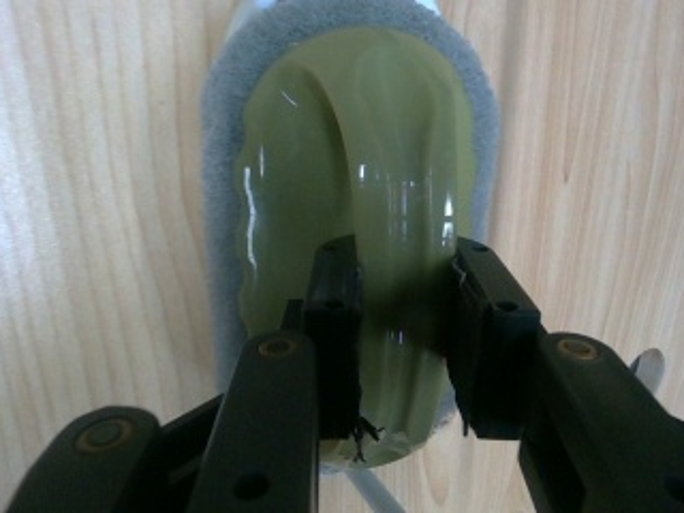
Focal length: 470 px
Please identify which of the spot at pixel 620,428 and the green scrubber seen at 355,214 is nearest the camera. That's the spot at pixel 620,428.
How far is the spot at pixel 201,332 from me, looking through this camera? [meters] Roughly 0.159 m.
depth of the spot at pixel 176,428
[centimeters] 6.5 cm, roughly.
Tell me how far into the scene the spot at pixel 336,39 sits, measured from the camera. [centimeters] The depth is 9.8 cm.
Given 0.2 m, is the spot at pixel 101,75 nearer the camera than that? Yes.
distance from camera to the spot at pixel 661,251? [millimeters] About 270 mm from the camera.
